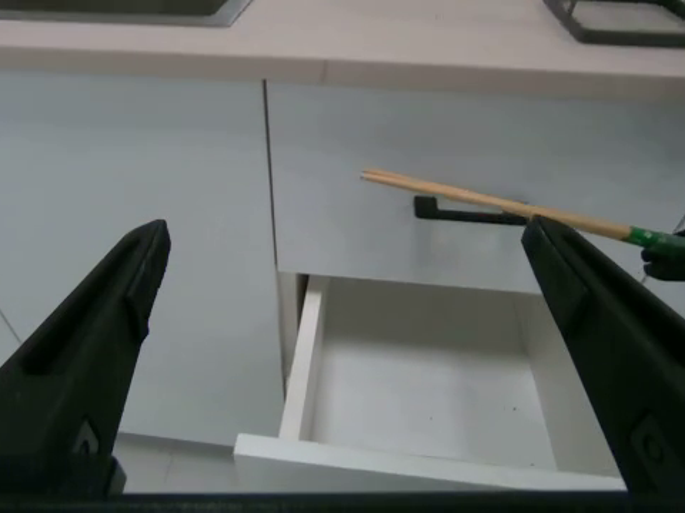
the open drawer @ x=303, y=374 z distance from camera (mm) ... 458
the surface at x=13, y=231 z distance from camera (mm) ... 494
the surface at x=323, y=147 z distance from camera (mm) ... 404
the surface at x=407, y=74 z distance from camera (mm) ... 346
the surface at x=112, y=61 z distance from camera (mm) ... 352
the surface at x=447, y=258 z distance from camera (mm) ... 477
the surface at x=112, y=61 / the open drawer @ x=303, y=374 distance (mm) ... 319
line length the surface at x=407, y=74 to the surface at x=428, y=255 (mm) ... 190
